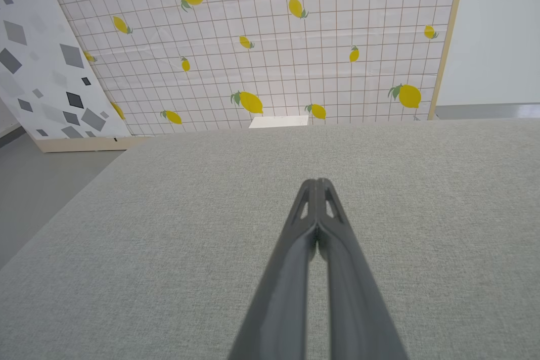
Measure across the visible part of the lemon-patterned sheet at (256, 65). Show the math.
Actual size ~ 127.1 cm
Edge pixels: (91, 65), (439, 65)
Size in pixels = 439 - 91 = 348 px
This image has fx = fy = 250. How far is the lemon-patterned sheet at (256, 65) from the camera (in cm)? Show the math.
Distance from the camera = focal length * actual size / size in pixels = 250 * 127.1 / 348 = 91.3 cm
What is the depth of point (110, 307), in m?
0.210
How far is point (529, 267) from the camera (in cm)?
20.4
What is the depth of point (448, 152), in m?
0.342
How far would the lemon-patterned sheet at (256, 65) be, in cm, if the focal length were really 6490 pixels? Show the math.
Distance from the camera = focal length * actual size / size in pixels = 6490 * 127.1 / 348 = 2370.3 cm
